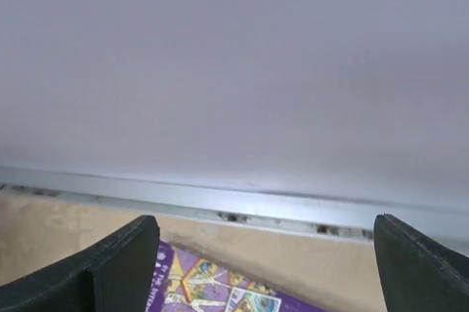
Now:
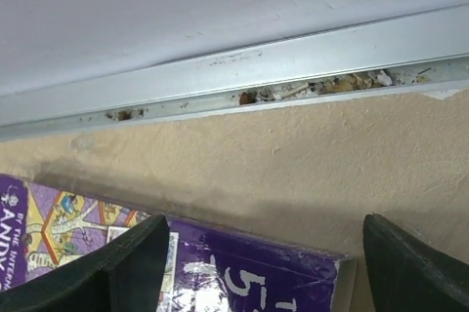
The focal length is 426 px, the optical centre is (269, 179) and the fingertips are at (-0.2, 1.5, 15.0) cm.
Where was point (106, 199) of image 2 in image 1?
[231, 269]
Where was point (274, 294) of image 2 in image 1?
out of view
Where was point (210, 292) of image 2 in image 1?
out of view
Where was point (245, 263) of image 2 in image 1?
out of view
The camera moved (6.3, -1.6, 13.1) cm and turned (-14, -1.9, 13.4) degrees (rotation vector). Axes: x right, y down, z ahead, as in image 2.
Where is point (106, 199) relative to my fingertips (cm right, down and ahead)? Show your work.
In image 1: (231, 269)
Lens distortion: small
Corrected for the turn = (231, 269) rotated by (14, 1.9, -13.4) degrees = (255, 169)
Parallax in x = 255 - 106 = 149 px
Pixels from centre = 255 - 269 = -14 px
Depth = (focal length · move right - pixels from centre · move ahead) / parallax = (426 · 6.3 - (-14) · 13.1) / 149 = (2683.8 - (-183.4)) / 149 = 2867.2 / 149 = 19.2 cm
Right of the camera = (x - centre x) · depth / focal length = (106 - 269) · 19.2 / 426 = -7.3 cm
Down from the camera = (y - centre y) · depth / focal length = (199 - 179) · 19.2 / 426 = 0.9 cm
Offset = (right, down, depth) - fingertips = (-7.3, 0.9, 19.2) - (-0.2, 1.5, 15.0) = (-7.1, -0.6, 4.2) cm
Between the fingers? no
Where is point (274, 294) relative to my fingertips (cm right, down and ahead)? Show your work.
In image 1: out of view, so can't triangulate
Depth ≈ 14.3 cm
Right of the camera = (x - centre x) · depth / focal length = (274 - 269) · 14.3 / 426 = 0.2 cm
Down from the camera = (y - centre y) · depth / focal length = (294 - 179) · 14.3 / 426 = 3.9 cm
Offset = (right, down, depth) - fingertips = (0.2, 3.9, 14.3) - (-0.2, 1.5, 15.0) = (0.4, 2.4, -0.7) cm
Between the fingers? yes
